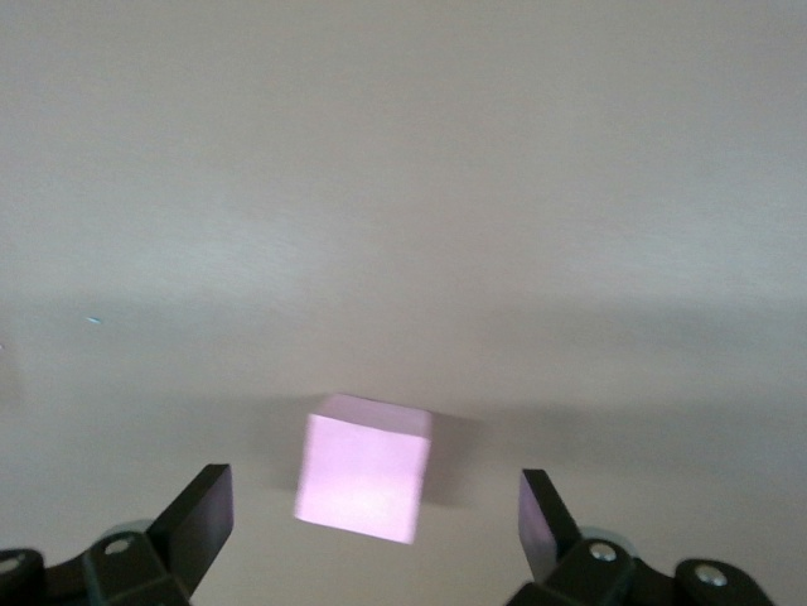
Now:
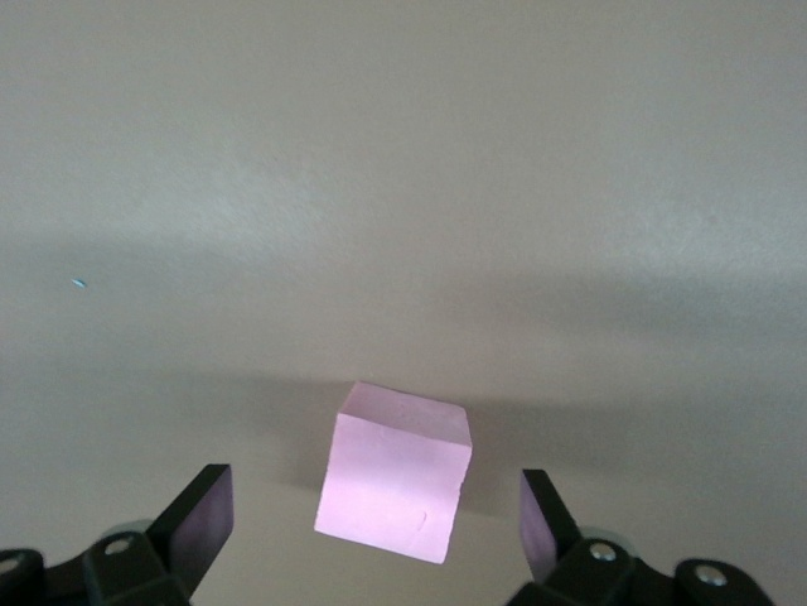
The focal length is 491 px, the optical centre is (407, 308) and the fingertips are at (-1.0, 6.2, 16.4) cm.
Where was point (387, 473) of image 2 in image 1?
[357, 464]
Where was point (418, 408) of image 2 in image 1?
[385, 411]
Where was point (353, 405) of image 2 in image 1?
[328, 409]
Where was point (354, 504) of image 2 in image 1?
[330, 493]
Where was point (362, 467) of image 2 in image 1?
[336, 461]
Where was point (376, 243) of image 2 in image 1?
[347, 273]
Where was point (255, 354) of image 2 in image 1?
[244, 372]
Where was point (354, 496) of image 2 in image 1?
[330, 486]
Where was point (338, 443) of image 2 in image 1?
[315, 441]
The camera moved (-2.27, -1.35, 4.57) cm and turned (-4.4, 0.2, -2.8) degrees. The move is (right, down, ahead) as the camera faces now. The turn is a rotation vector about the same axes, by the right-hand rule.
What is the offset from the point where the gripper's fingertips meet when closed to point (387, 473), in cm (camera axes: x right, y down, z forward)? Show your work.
Same point in image 1: (357, 464)
Lens distortion: small
Without the rotation = (357, 464) rotated by (4.4, -0.2, 2.8) degrees = (350, 421)
Disparity in y = 421 − 473 = -52 px
Pixels from centre = 421 − 308 = 113 px
Depth = (focal length × move down − pixels from centre × move ahead) / disparity = (491 × (-1.35) − 113 × 4.57) / (-52) = (-662.85 − 516.41) / (-52) = -1179.26 / (-52) = 22.7 cm
Right of the camera = (x − centre x) × depth / focal length = (387 − 407) × 22.7 / 491 = -0.9 cm
Down from the camera = (y − centre y) × depth / focal length = (473 − 308) × 22.7 / 491 = 7.6 cm
From the fingertips = (right, down, depth) − fingertips = (-0.9, 7.6, 22.7) − (-1.0, 6.2, 16.4) = (0.1, 1.4, 6.3) cm
Between the fingers? no
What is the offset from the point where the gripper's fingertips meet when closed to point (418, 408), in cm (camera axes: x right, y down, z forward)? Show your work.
Same point in image 1: (385, 411)
Lens distortion: small
Without the rotation = (385, 411) rotated by (4.4, -0.2, 2.8) degrees = (380, 371)
Disparity in x = 380 − 418 = -38 px
Pixels from centre = 380 − 407 = -27 px
Depth = (focal length × move right − pixels from centre × move ahead) / disparity = (491 × (-2.27) − (-27) × 4.57) / (-38) = (-1114.57 − (-123.39)) / (-38) = -991.18 / (-38) = 26.1 cm
Right of the camera = (x − centre x) × depth / focal length = (418 − 407) × 26.1 / 491 = 0.6 cm
Down from the camera = (y − centre y) × depth / focal length = (408 − 308) × 26.1 / 491 = 5.3 cm
From the fingertips = (right, down, depth) − fingertips = (0.6, 5.3, 26.1) − (-1.0, 6.2, 16.4) = (1.6, -0.9, 9.7) cm
Between the fingers? no
